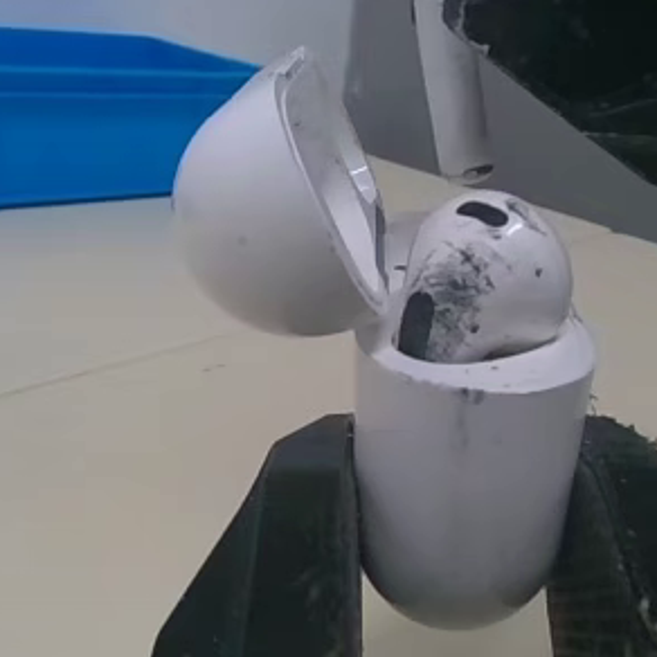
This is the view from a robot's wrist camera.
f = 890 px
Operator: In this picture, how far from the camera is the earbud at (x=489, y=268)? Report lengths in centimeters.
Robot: ~7.1 cm
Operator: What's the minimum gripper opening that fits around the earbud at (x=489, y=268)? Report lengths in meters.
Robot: ~0.014 m
